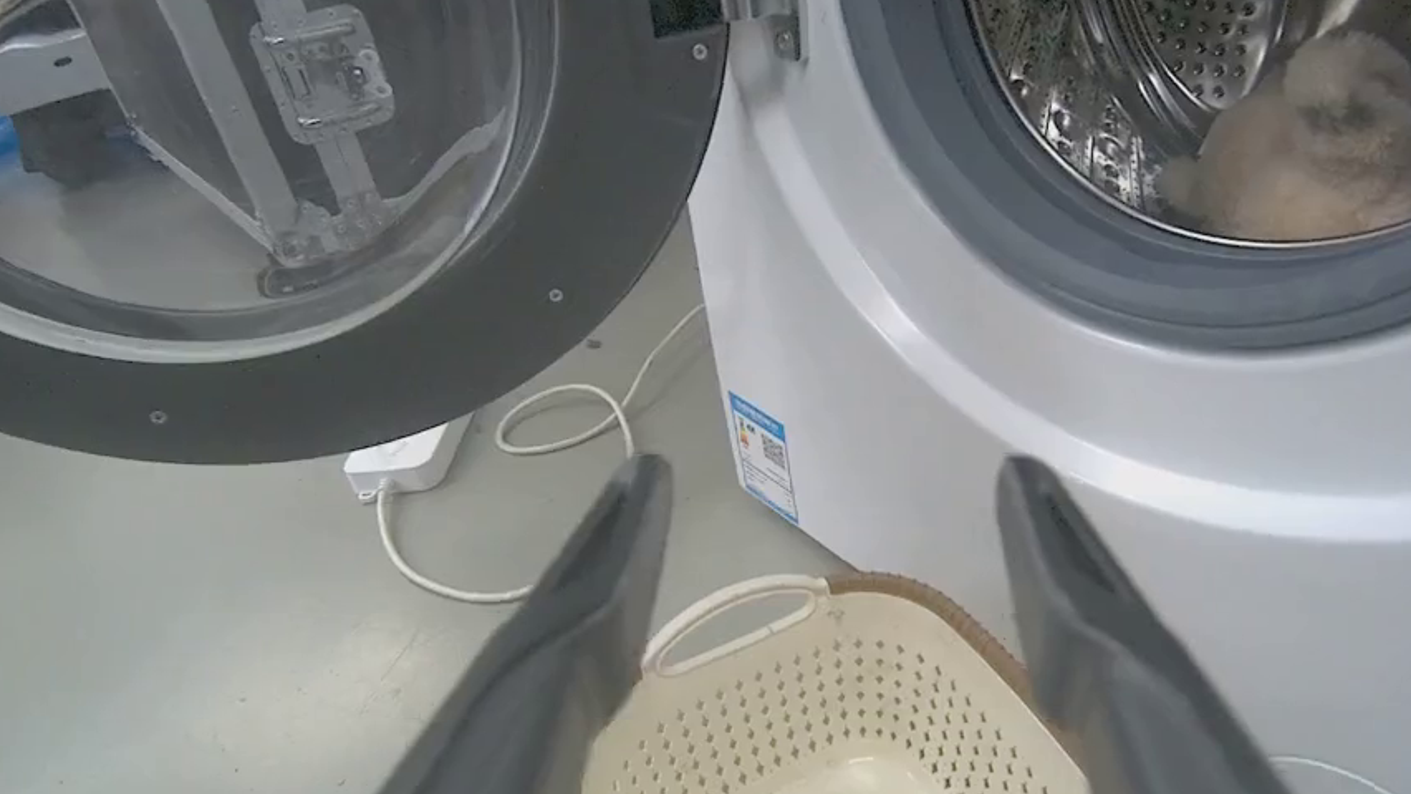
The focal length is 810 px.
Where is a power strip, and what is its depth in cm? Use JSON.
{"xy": [409, 463], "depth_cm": 81.0}
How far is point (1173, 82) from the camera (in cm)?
64.7
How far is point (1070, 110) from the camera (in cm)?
63.8
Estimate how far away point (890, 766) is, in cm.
54.0
